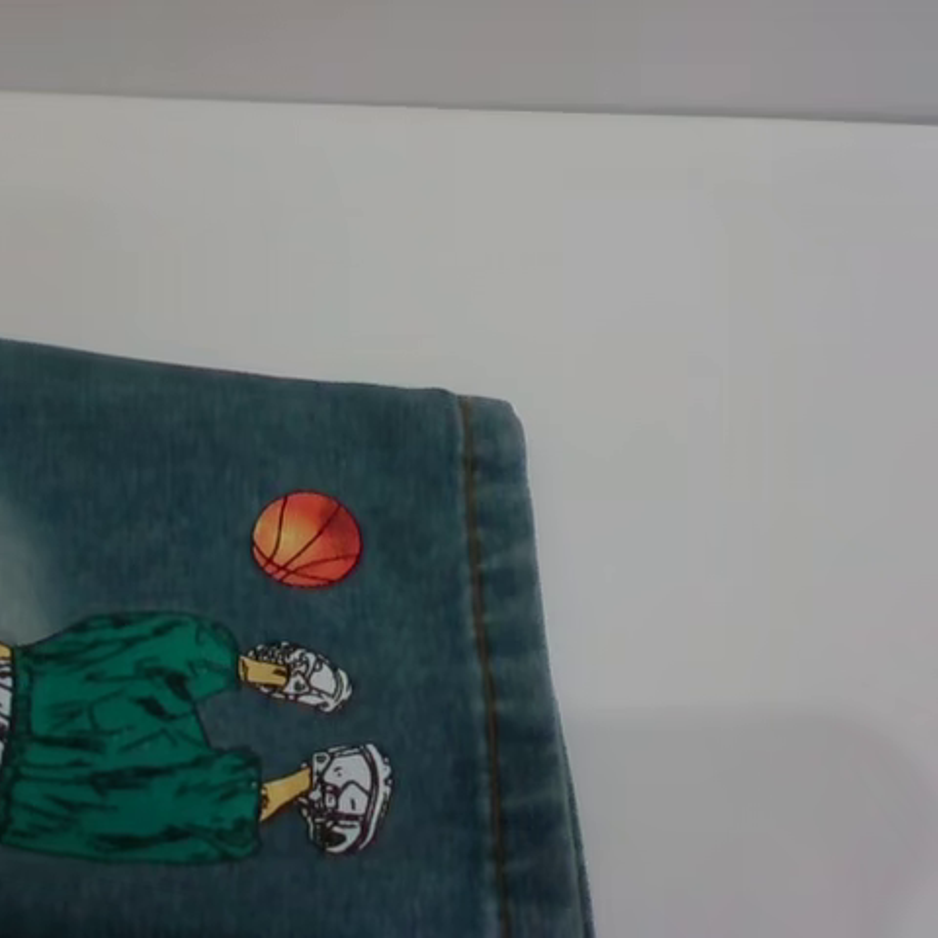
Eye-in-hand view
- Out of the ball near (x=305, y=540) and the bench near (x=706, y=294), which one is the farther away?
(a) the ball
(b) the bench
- b
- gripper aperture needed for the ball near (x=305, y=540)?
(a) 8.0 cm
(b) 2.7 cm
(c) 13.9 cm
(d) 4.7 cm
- b
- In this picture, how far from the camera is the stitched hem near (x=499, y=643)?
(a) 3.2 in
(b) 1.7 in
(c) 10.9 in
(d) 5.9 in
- c
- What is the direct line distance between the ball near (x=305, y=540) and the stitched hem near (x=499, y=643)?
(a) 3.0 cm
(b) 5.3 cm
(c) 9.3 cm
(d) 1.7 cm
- b
